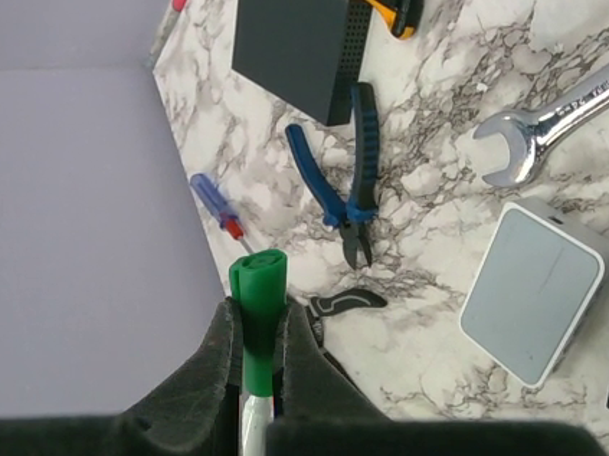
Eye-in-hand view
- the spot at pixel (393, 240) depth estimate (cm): 46.0
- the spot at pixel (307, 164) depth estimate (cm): 51.7
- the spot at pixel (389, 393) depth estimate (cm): 50.0
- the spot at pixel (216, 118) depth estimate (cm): 66.5
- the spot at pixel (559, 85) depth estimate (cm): 32.6
